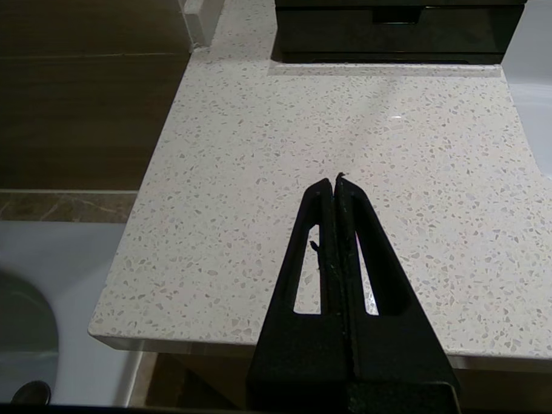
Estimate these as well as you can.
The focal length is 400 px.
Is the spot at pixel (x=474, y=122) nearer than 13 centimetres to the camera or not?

nope

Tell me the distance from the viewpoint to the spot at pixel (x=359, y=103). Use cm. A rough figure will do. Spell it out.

thirty-six centimetres

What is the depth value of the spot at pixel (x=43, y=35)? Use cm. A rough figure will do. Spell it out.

forty-four centimetres

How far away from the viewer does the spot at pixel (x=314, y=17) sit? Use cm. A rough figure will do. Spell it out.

thirty-six centimetres

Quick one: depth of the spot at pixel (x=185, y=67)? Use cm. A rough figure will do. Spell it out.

forty-five centimetres

